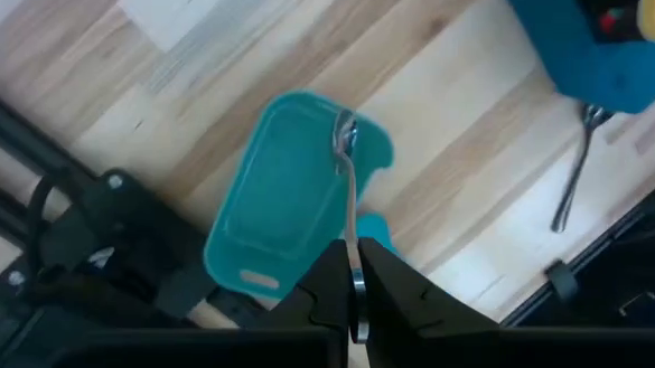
Prompt: Along the viewing direction, how far away is the teal container at pixel (281, 200) (metres)?
Response: 0.264 metres

Prompt: Is the camera more than 0.7 metres away from the spot at pixel (459, 161)?
Response: no

Prompt: I'd like the distance from the camera to the spot at pixel (569, 211). Answer in metres.
Response: 0.411 metres

Prompt: Going by depth from the camera, is the spot at pixel (268, 47) the nearer one relative to the spot at pixel (652, 201)?
Response: yes

